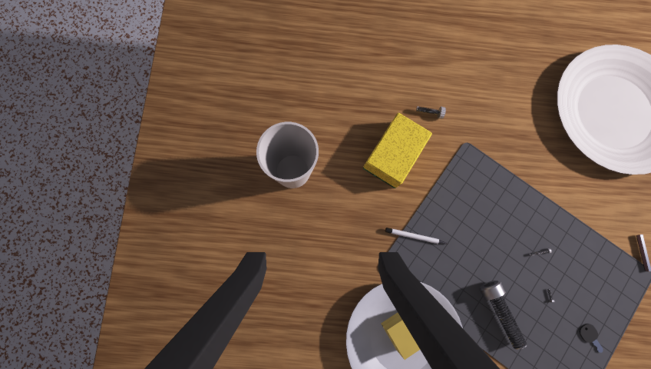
What's the distance from my viewpoint to the sponge at (x=397, y=151)? Reply in plain English.
Around 51.7 cm.
Depth to the pen at (x=414, y=236), please. Reply in plain English.
Its depth is about 52.6 cm.
Need depth of the cube at (x=400, y=336) from the camera. Reply in plain English.
Somewhere near 46.2 cm.
Tell me how far into the scene the cup at (x=288, y=154) sits, measured from the camera. Reply in plain English.
About 53.9 cm.
Which is the more faraway one, point (x=411, y=74) or the bolt at (x=503, y=312)? Reply in plain English.
That's point (x=411, y=74).
